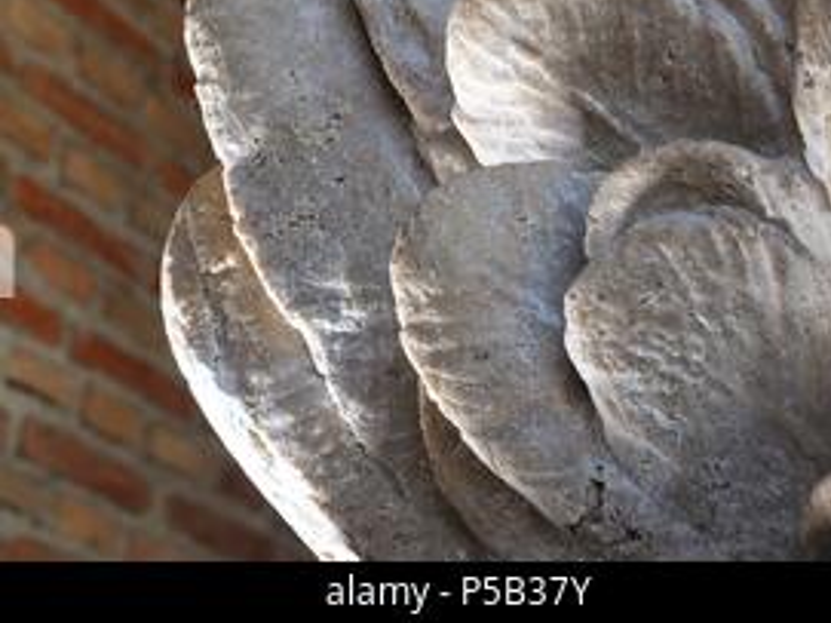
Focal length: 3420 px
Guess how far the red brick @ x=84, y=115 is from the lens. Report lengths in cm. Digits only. 473
